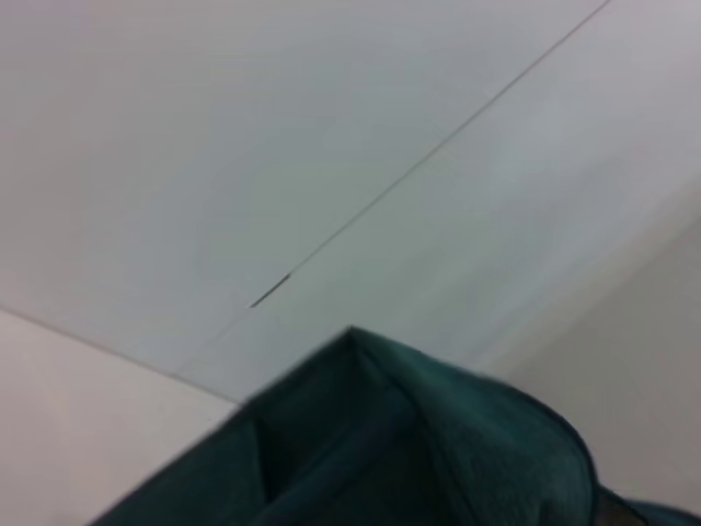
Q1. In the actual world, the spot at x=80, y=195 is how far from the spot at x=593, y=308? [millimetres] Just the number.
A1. 1442

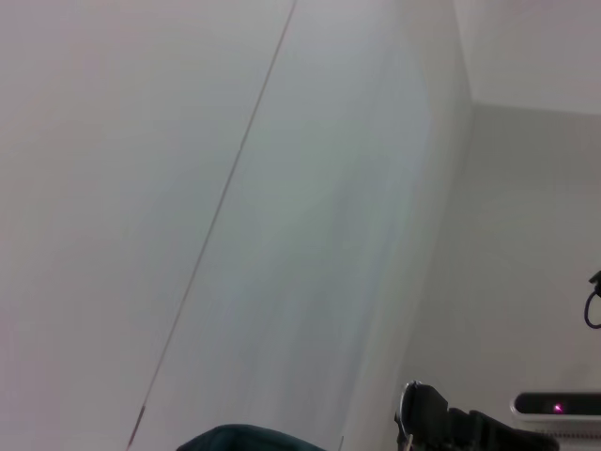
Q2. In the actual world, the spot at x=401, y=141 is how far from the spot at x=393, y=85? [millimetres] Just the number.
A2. 145

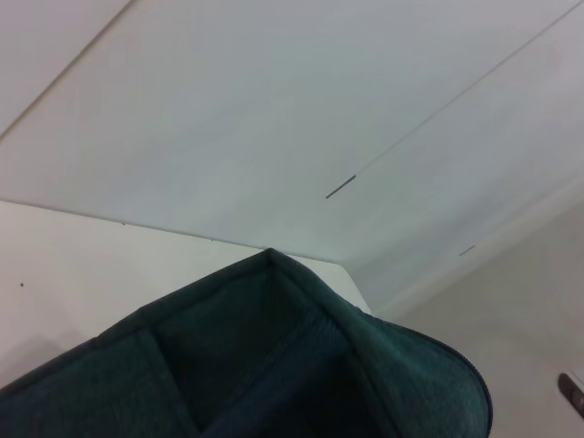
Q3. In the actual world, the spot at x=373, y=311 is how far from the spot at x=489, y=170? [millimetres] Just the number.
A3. 596

